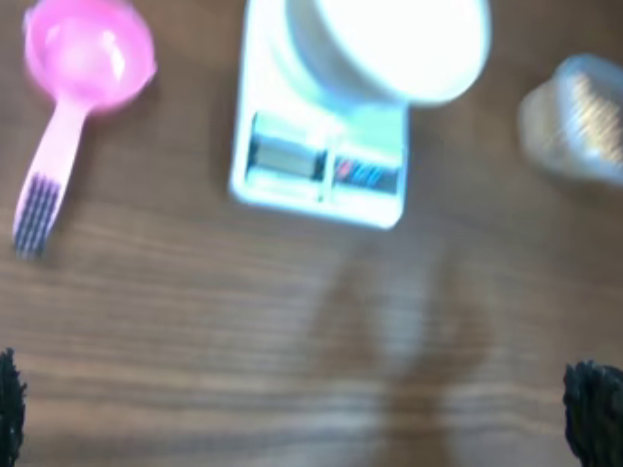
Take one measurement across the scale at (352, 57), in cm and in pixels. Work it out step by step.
Real size ≈ 17.8 cm
Opposite edges: (245, 26), (479, 70)
Apparent size = √((479 - 245)² + (70 - 26)²) = 238 px
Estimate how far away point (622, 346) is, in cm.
64.3
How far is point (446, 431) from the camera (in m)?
0.481
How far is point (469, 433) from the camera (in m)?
0.494
